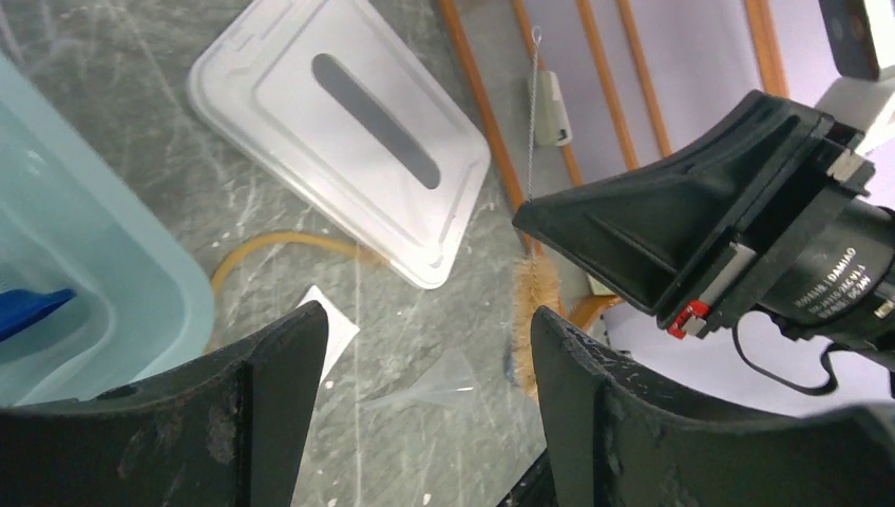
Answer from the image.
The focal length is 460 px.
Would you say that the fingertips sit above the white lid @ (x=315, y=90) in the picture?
Nope.

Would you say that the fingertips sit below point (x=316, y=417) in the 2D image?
Nope.

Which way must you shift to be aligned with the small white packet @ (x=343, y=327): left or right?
left

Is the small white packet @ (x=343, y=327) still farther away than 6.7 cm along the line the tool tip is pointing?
Yep.

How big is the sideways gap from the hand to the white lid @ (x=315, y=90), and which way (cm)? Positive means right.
-11.0

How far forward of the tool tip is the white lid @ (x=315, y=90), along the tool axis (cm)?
27.7

